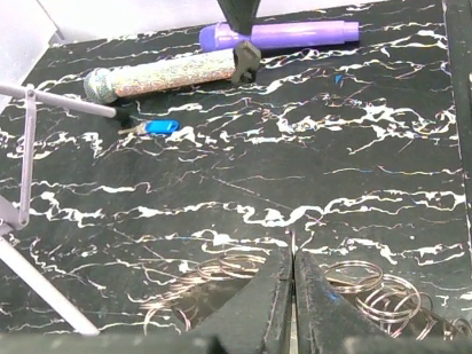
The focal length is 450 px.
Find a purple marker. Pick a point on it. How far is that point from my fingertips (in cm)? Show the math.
Where the fingertips would meet: at (292, 259), depth: about 14.9 cm
Purple marker: at (319, 33), depth: about 63.1 cm
Ahead = object depth - fingertip depth = 63.1 - 14.9 = 48.2 cm
Right of the fingertips: about 3.1 cm
Down from the fingertips: about -25.8 cm
Total distance = sqrt(ahead^2 + right^2 + down^2) = sqrt(48.2^2 + 3.1^2 + (-25.8)^2) = 54.8 cm
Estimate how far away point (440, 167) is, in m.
0.48
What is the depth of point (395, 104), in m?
0.55
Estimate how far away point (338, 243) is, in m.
0.45
